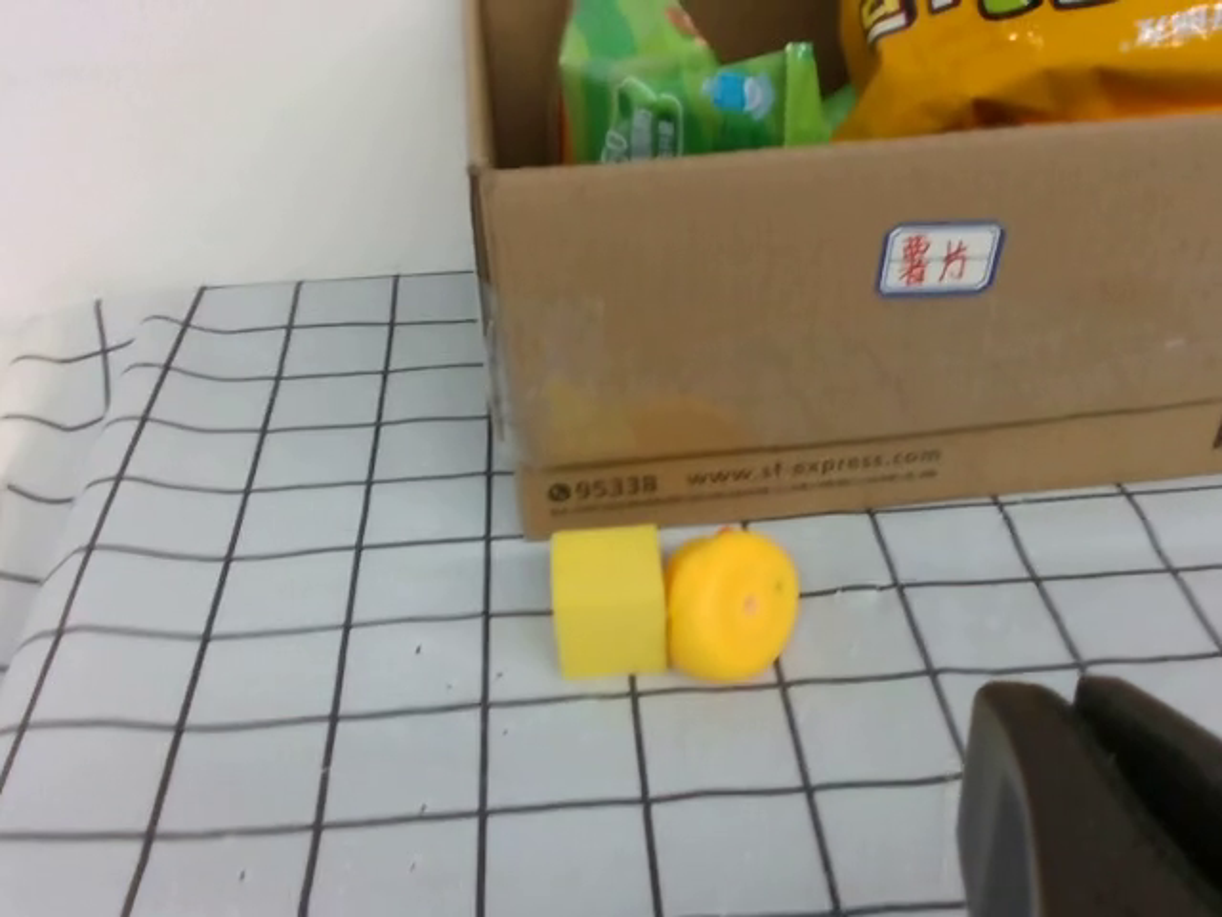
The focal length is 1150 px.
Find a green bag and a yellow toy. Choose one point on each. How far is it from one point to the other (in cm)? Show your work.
Green bag: pixel (646, 94), depth ≈ 37.8 cm
Yellow toy: pixel (608, 593), depth ≈ 36.3 cm
Difference in the image plane ≈ 16.2 cm
Depth difference = 37.8 − 36.3 = 1.5 cm
Total distance = √(difference in the image plane² + depth difference²) = √(16.2² + 1.5²) = 16.3 cm
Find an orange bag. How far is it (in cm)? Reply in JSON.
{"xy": [936, 65], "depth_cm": 38.1}
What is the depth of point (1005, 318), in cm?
38.3
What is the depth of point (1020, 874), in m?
0.094
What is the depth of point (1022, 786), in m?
0.092
